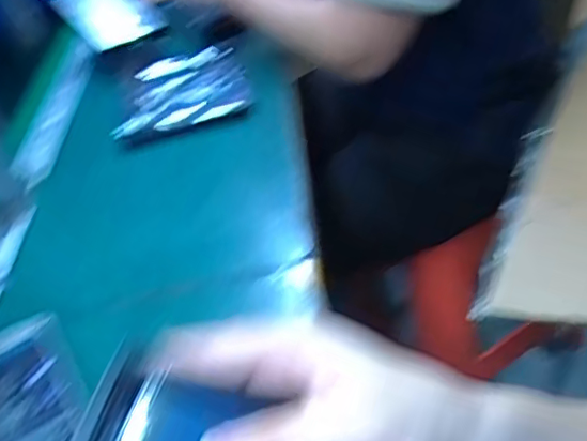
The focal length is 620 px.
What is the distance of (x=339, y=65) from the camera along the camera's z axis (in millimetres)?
770

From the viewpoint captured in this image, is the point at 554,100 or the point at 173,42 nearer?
the point at 554,100

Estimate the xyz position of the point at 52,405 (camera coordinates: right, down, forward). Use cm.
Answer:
(-16.5, 12.7, 43.5)

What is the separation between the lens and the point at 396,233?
0.961 metres

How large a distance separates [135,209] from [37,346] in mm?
205

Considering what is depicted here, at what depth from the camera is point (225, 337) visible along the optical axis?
0.260m

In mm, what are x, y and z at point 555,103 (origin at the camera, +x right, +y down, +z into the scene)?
(329, -147, 765)

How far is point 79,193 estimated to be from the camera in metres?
0.693

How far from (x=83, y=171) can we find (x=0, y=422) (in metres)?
0.352

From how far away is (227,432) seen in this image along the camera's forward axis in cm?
22.6

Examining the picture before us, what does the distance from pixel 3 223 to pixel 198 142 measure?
0.223 m

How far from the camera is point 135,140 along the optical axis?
2.442 feet

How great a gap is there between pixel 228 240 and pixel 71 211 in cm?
20.0

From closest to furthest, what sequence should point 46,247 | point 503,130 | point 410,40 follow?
point 46,247 < point 410,40 < point 503,130

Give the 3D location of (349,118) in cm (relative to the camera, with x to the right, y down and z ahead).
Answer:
(7.5, -13.7, 83.3)

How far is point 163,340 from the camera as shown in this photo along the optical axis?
10.34 inches

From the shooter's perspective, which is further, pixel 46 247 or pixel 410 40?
pixel 410 40

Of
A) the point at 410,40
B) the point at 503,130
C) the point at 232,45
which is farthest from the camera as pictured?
the point at 232,45

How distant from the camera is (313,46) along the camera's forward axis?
0.762m

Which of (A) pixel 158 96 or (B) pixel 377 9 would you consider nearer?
(B) pixel 377 9

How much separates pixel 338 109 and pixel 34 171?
14.95 inches

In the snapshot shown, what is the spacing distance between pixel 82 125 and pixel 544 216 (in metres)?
0.566

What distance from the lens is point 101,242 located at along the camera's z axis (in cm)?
62.5
